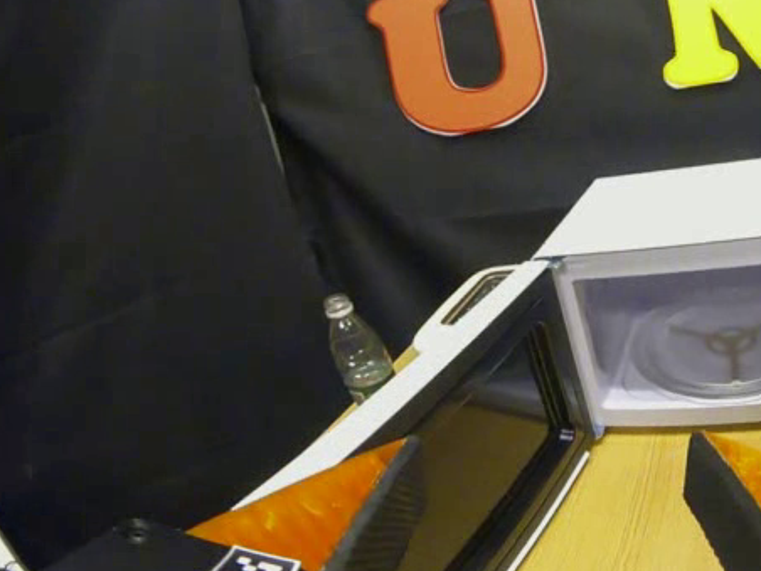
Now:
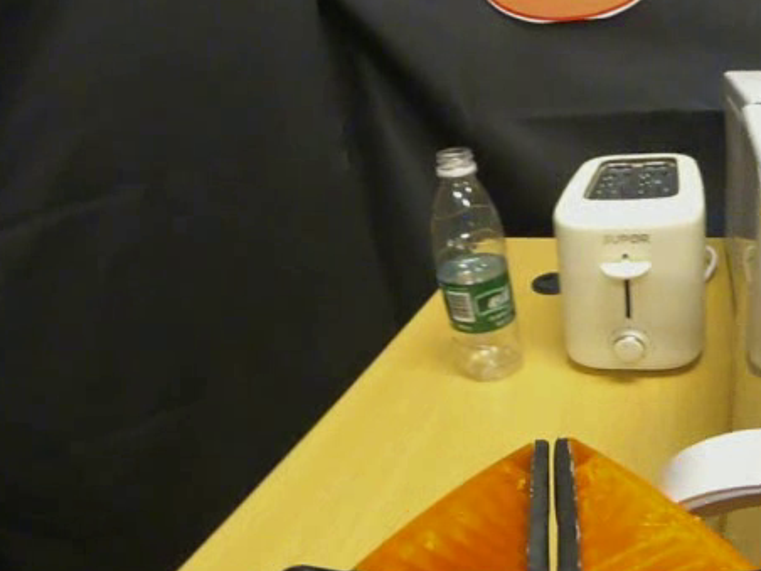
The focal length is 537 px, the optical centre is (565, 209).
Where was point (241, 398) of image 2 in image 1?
[254, 449]
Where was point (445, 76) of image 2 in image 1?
[382, 186]
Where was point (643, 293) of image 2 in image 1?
hidden
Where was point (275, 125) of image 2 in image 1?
[252, 239]
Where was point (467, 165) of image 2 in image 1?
[347, 303]
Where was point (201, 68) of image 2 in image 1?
[184, 203]
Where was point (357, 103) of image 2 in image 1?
[319, 210]
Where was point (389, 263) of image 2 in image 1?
hidden
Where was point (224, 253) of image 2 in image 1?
[227, 342]
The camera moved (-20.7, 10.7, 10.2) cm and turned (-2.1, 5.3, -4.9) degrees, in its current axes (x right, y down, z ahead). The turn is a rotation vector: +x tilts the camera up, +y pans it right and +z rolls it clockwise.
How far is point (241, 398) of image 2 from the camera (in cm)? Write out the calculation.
Match in image 1: (254, 449)
Lens distortion: too large to triangulate
Depth by eye ≈ 59.9 cm
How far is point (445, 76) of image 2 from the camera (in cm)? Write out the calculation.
Match in image 1: (382, 186)
Lens distortion: too large to triangulate
Depth by eye ≈ 71.6 cm
